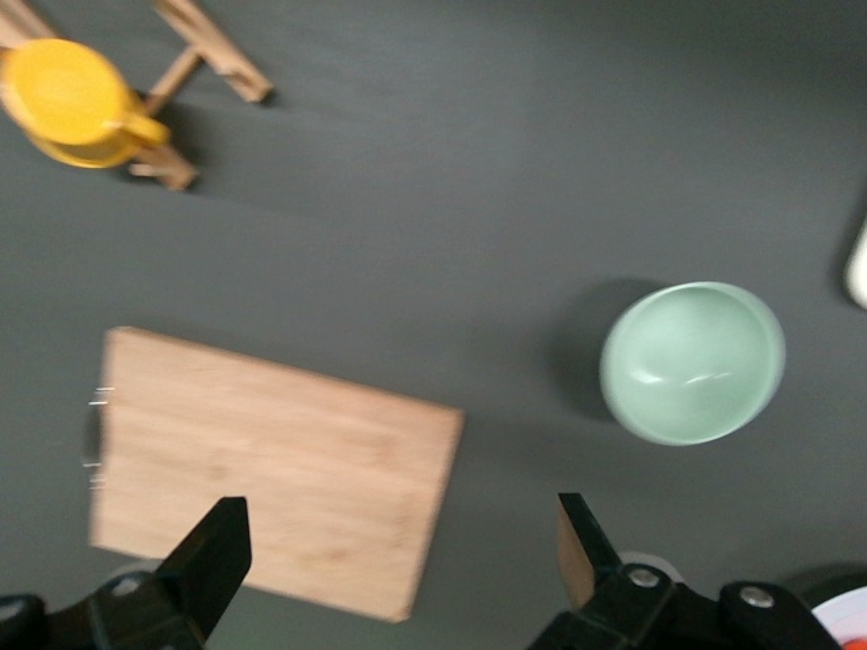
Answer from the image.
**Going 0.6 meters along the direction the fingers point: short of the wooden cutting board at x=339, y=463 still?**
Nope

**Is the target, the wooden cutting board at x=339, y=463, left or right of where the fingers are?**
Left

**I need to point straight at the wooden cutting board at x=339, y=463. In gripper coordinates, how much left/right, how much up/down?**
0.084 meters to the left, then 0.094 meters down

